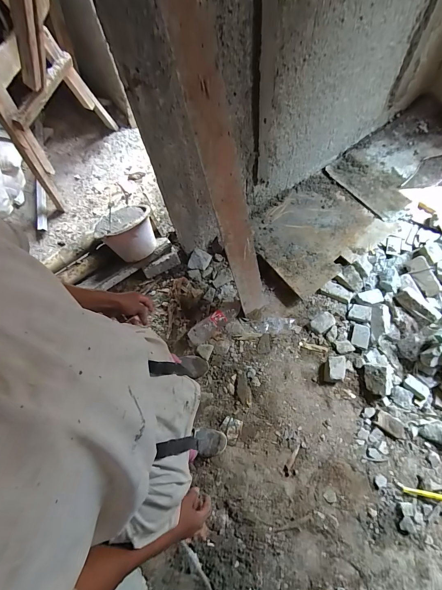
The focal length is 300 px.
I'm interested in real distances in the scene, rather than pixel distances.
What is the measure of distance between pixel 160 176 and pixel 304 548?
159.0cm

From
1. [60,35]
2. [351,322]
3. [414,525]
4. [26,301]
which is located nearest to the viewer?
[26,301]

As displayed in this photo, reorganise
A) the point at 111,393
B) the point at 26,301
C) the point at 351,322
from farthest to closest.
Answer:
the point at 351,322 → the point at 111,393 → the point at 26,301

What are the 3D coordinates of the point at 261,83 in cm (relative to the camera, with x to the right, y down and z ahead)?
(15.2, -79.2, 111.2)

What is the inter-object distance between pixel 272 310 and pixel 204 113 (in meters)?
1.01

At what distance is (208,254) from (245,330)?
1.561ft

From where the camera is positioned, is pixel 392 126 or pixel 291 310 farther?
pixel 392 126

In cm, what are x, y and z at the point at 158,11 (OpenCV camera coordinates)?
(-15.7, -70.4, 73.7)

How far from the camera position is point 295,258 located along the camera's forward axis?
1604 millimetres

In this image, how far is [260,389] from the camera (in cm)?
138.8

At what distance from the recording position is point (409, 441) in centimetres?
130.6

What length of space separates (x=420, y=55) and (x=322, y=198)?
0.89 metres

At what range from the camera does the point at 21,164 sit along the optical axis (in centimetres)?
198.7

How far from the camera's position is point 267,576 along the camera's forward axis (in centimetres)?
114.6

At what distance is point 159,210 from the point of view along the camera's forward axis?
1.65 m

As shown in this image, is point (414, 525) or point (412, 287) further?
point (412, 287)

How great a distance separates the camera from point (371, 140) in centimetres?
195.1

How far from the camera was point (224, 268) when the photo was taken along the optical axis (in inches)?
64.91

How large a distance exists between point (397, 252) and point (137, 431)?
1.75 m

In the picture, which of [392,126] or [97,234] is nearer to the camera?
[97,234]

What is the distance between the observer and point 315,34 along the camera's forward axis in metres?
1.11

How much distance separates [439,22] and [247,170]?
4.155 feet

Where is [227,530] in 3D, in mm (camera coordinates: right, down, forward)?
(26, 967, 1211)
